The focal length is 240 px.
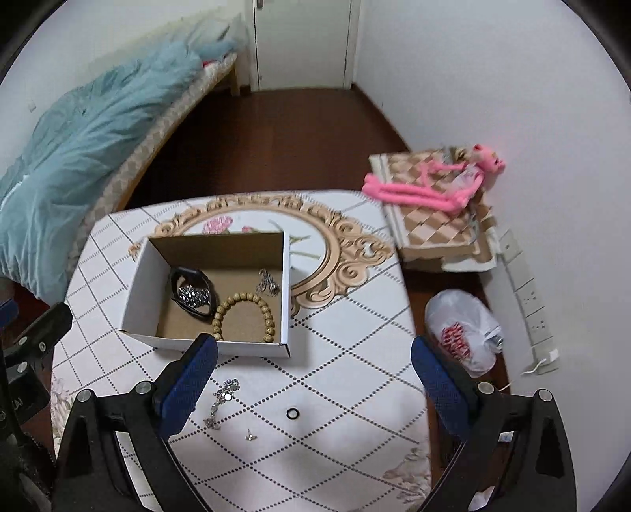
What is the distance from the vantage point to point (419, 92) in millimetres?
885

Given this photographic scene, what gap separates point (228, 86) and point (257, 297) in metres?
2.273

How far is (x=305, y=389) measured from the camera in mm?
235

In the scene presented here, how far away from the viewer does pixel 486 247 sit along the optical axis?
616mm

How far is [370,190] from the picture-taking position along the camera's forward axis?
0.697m

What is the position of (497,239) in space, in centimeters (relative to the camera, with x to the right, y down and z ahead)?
(57.2, -9.0, 59.9)

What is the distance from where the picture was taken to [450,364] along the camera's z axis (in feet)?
0.254

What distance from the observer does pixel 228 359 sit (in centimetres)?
24.7

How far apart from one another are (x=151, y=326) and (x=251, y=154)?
1.161 metres

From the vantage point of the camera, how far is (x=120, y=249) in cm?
31.6

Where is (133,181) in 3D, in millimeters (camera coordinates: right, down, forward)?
(-497, -238, 503)

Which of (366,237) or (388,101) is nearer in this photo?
(366,237)

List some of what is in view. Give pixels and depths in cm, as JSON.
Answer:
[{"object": "box", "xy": [146, 305], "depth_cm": 23.5}, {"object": "worktop", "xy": [355, 355], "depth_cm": 25.6}]

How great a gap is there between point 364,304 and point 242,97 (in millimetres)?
2205

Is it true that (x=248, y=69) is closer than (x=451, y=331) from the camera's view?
No

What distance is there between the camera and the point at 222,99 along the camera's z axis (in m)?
1.675

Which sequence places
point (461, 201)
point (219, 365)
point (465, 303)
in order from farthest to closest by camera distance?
point (465, 303) > point (461, 201) > point (219, 365)

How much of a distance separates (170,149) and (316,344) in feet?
5.190
